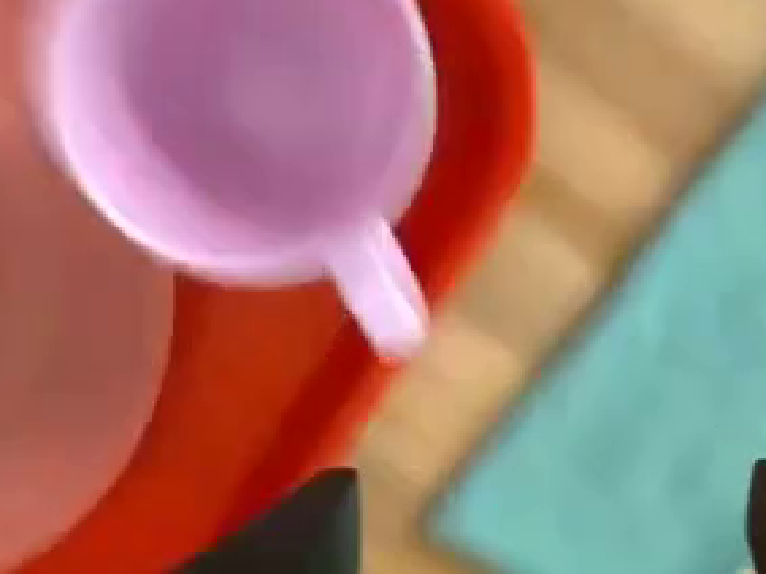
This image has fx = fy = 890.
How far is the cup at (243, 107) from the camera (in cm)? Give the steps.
Real size ≈ 8.8 cm
Edges: (45, 99), (435, 115)
Size in pixels = √((435 − 45)² + (115 − 99)²) = 390 px
Depth = focal length × real size / size in pixels = 890 × 8.8 / 390 = 20.1 cm
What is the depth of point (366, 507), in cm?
32.6
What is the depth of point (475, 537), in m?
0.327
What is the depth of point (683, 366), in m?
0.316
